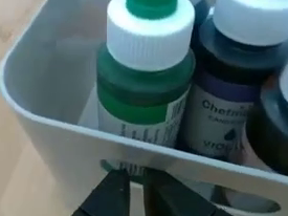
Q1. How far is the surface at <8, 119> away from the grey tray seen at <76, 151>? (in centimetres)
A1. 11.1 centimetres

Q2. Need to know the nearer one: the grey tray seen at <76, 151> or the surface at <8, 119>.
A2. The grey tray seen at <76, 151>

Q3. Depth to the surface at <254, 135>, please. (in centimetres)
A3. 10.8 centimetres

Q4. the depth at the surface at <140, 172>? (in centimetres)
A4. 10.6 centimetres

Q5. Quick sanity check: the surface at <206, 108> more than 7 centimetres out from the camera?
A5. Yes

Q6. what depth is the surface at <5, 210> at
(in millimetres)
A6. 162 millimetres

